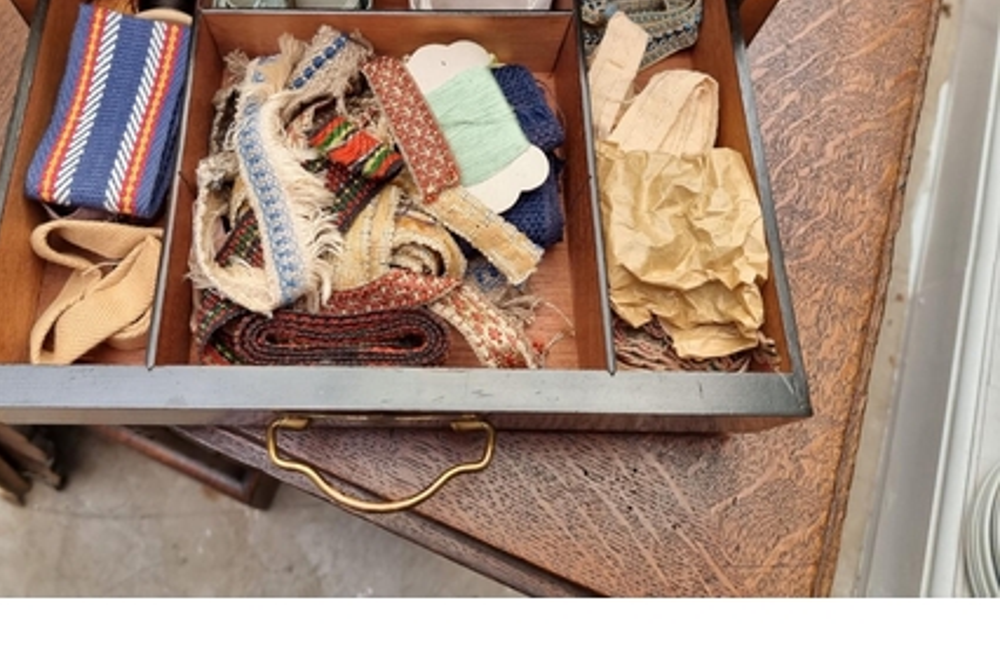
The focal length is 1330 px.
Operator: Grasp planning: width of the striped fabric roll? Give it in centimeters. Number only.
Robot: 4.3
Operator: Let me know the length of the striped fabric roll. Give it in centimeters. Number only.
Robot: 6.8
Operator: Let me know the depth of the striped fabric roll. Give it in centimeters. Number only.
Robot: 46.9
